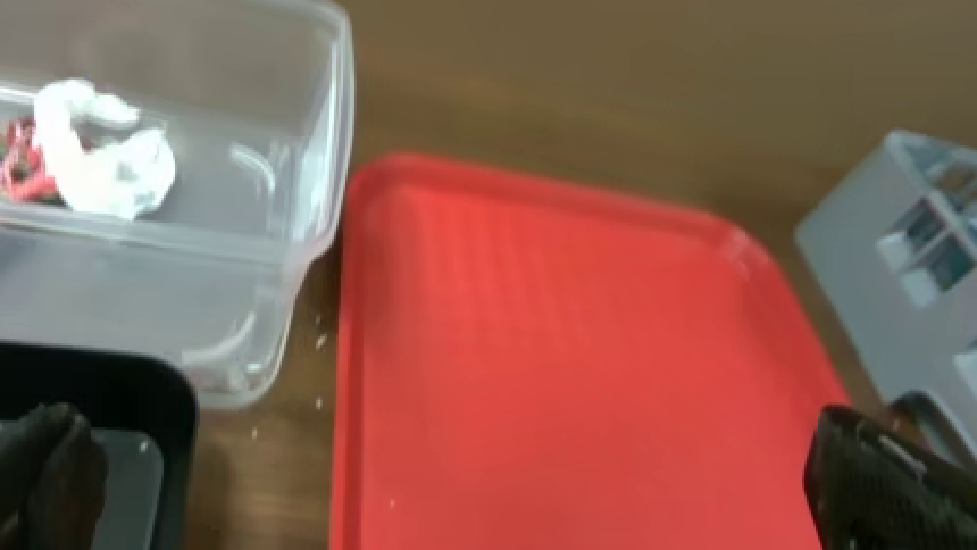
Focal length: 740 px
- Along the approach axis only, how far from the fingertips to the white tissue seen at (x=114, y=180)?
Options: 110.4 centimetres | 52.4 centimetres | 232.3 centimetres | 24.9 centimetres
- 24.9 centimetres
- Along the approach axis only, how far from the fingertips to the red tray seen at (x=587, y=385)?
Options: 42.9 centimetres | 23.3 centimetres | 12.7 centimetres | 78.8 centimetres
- 23.3 centimetres
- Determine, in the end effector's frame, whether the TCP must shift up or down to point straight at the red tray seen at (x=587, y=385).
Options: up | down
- down
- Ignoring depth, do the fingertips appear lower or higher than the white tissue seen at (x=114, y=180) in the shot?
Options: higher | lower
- lower
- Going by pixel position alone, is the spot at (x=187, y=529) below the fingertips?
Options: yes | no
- yes
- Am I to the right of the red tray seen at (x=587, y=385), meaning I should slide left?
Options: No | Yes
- No
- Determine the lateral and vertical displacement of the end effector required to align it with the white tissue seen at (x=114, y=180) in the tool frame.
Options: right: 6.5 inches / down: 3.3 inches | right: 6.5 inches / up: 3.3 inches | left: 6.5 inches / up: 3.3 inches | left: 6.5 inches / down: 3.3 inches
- left: 6.5 inches / down: 3.3 inches
